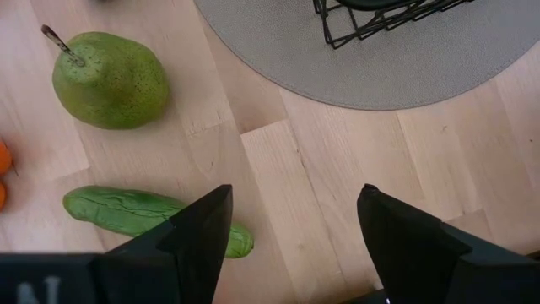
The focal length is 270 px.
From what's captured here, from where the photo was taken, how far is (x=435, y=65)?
0.250 m

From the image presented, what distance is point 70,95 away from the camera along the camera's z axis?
0.181 meters

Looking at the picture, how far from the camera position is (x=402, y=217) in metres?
0.077

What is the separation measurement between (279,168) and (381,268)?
0.554ft

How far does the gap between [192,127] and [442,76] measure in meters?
0.234

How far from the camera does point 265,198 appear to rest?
254 millimetres

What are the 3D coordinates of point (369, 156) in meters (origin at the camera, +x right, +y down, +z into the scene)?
(0.093, 0.003, 0.253)

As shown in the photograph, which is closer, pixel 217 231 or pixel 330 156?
pixel 217 231

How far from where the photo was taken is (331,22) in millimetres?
248

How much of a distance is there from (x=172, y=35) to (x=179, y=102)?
0.061m

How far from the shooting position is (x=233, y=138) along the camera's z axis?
0.827ft

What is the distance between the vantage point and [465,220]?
25.4 cm

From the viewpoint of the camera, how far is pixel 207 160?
25.3 centimetres

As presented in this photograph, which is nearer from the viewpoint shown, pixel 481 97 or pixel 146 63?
pixel 146 63

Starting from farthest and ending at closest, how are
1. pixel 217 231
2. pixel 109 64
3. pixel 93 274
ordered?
pixel 109 64 → pixel 217 231 → pixel 93 274

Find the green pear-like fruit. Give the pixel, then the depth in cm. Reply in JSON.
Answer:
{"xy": [108, 78], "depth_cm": 17.3}

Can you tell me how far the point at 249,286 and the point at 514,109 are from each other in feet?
0.971

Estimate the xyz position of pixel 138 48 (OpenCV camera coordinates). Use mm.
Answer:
(-98, -79, 206)

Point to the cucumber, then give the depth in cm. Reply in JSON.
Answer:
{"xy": [148, 219], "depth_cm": 20.7}
